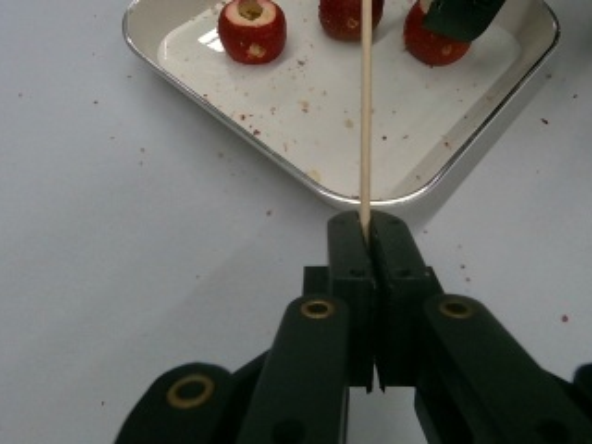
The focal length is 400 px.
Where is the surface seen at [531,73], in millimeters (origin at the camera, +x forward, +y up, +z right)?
(155, 60, 95)

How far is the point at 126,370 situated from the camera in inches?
4.87

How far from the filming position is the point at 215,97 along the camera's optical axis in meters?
0.171

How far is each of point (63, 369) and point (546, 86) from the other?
0.221 meters

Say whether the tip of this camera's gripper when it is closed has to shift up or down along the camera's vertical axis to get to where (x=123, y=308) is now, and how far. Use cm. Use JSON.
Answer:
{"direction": "down", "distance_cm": 2.0}

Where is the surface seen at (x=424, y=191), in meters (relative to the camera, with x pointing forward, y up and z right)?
(0.130, 0.010, 0.042)

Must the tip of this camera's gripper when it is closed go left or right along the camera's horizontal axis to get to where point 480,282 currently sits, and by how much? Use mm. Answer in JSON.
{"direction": "right", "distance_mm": 46}

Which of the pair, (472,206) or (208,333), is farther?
(472,206)

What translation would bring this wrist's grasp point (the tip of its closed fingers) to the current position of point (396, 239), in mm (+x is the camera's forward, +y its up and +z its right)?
(-29, 4, 4)

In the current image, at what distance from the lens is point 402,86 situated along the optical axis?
0.174 m

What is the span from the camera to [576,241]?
0.141 m

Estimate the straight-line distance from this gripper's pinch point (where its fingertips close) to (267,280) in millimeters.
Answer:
37

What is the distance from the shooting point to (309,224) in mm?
146

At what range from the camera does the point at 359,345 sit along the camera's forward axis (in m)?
0.074

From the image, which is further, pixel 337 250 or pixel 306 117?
pixel 306 117

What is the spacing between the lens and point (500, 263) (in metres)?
0.137

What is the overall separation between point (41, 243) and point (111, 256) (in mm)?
26

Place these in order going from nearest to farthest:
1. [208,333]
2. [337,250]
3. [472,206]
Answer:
[337,250] → [208,333] → [472,206]

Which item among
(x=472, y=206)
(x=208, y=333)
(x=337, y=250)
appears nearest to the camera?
(x=337, y=250)

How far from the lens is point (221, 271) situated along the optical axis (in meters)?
0.138

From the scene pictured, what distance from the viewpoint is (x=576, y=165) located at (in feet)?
0.514

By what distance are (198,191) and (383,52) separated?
107 millimetres

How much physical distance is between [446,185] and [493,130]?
3.8 cm

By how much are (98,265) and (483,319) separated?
12.4 centimetres

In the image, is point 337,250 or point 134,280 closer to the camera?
point 337,250

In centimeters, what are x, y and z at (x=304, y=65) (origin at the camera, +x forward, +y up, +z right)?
(18.0, 7.0, 0.4)

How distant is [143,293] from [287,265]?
0.048m
